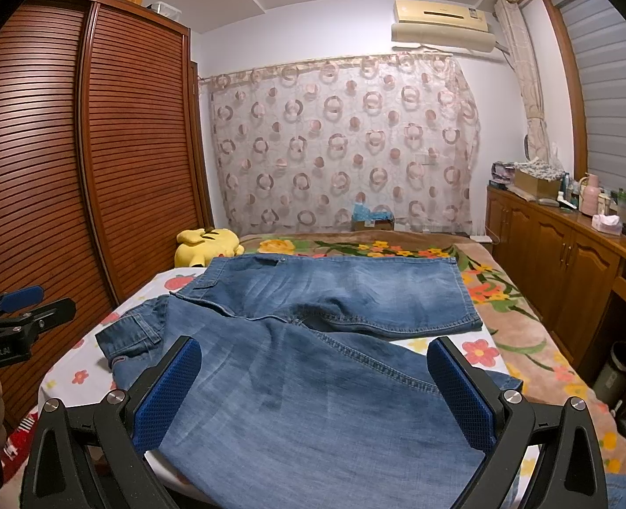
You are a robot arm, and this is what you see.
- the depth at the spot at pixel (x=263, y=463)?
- Around 0.164 metres.
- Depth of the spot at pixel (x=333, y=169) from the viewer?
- Estimated at 1.092 metres.
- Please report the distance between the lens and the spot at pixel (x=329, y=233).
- It's about 1.051 metres away.
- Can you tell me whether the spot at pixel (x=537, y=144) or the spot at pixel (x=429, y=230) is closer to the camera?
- The spot at pixel (x=537, y=144).
